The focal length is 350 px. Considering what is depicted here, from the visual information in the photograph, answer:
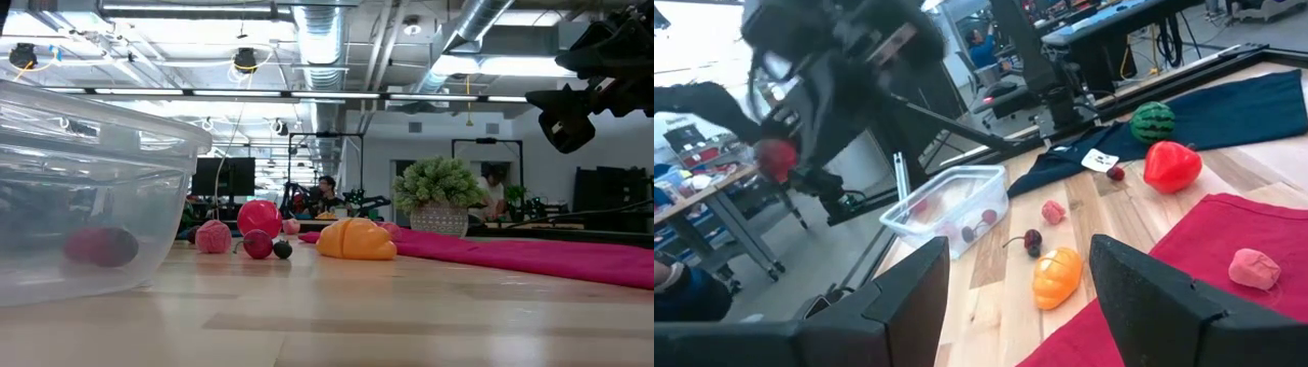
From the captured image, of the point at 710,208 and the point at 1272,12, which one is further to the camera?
the point at 1272,12

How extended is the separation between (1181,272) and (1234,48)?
2.758 feet

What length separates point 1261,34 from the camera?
10.577 ft

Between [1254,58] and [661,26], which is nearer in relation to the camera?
[1254,58]

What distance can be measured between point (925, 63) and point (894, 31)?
3.2 centimetres

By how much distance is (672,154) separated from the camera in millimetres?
3495

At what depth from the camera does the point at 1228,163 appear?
1.348 ft

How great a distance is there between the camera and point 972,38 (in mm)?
4238

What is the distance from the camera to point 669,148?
3482mm

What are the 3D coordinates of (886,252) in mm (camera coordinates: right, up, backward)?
(-166, -121, -617)

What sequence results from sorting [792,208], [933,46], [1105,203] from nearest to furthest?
[933,46] < [1105,203] < [792,208]

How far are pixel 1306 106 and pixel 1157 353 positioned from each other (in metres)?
0.558

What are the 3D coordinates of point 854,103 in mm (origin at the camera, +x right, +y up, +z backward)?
(-96, 61, -270)

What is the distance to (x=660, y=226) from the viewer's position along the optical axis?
9.411ft

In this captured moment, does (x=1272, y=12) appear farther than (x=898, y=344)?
Yes

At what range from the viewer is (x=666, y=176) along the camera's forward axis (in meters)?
2.886

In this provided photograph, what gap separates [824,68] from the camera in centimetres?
25.8

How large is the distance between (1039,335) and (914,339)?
26.7 centimetres

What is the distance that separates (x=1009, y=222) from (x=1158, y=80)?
0.481 metres

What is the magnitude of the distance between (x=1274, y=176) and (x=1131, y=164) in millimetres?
177

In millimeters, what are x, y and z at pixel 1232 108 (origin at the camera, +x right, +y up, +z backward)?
(377, 113, -519)

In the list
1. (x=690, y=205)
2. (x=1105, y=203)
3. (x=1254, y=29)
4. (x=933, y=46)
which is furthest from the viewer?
(x=1254, y=29)

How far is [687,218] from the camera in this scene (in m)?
3.004
